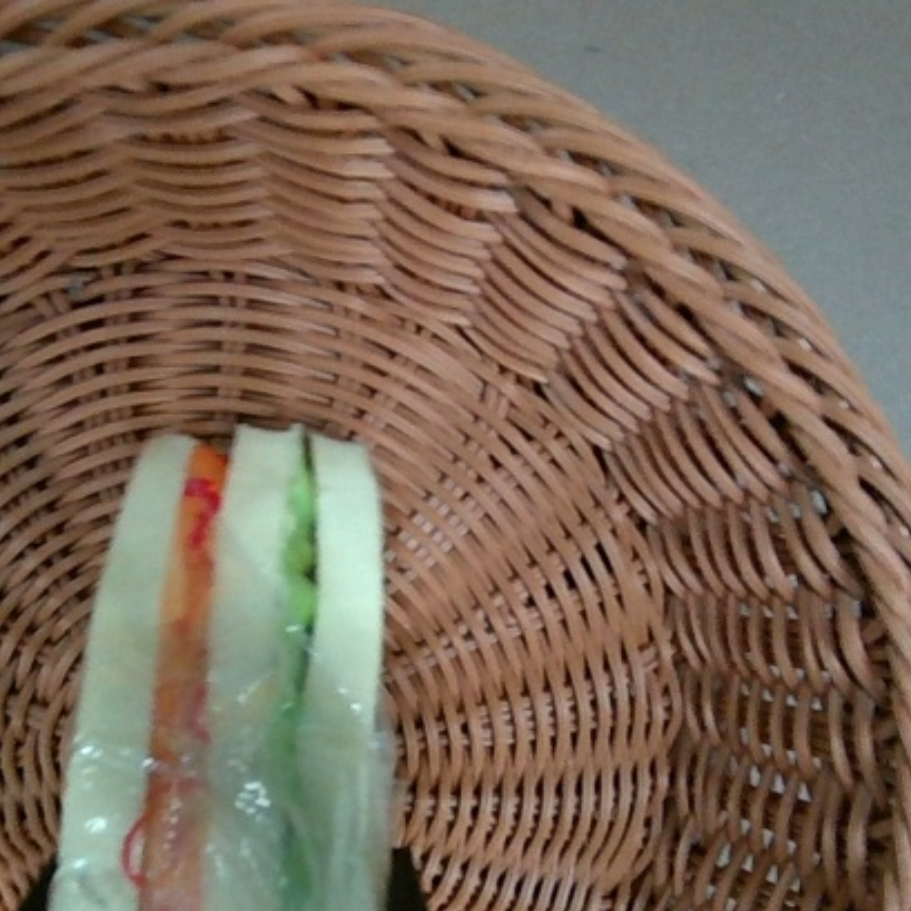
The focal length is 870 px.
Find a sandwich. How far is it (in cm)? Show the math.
Location: (223, 823)
Opposite edges: (71, 743), (391, 760)
Span in pixels = sqrt((391 - 71)^2 + (760 - 743)^2) = 320 px
Real span ≈ 5.3 cm
Distance = focal length * real span / span in pixels = 870 * 5.3 / 320 = 14.4 cm
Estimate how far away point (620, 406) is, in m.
0.175
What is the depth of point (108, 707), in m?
0.142
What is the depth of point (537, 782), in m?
0.206
